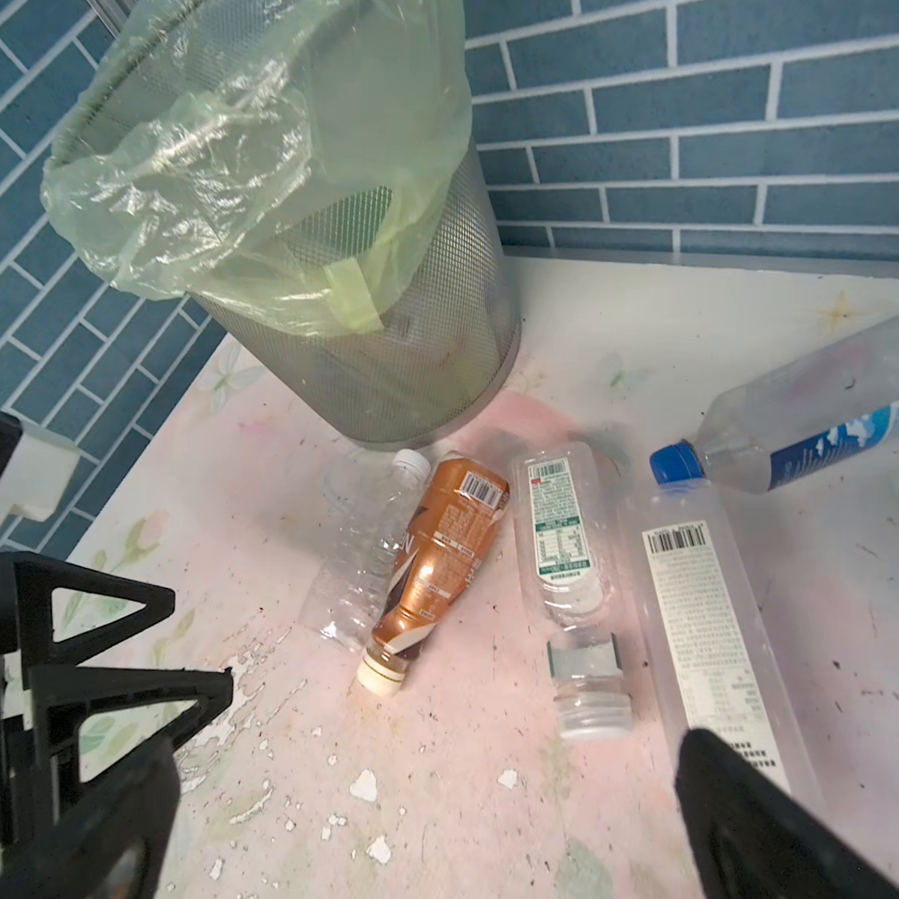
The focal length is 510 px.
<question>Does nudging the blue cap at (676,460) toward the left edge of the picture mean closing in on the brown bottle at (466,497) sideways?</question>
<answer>yes</answer>
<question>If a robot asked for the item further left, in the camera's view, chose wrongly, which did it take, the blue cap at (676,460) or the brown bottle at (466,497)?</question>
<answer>the blue cap</answer>
